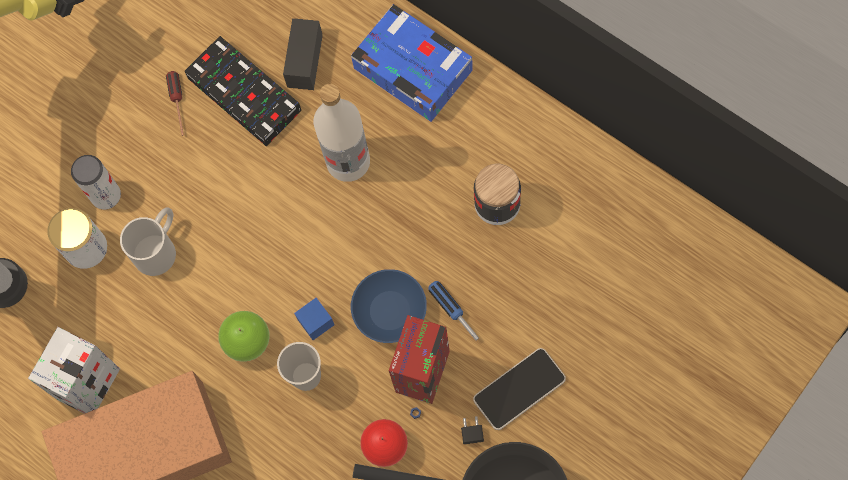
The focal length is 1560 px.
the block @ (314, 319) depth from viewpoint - 8.4 ft
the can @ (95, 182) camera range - 8.4 ft
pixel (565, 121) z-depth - 8.8 ft
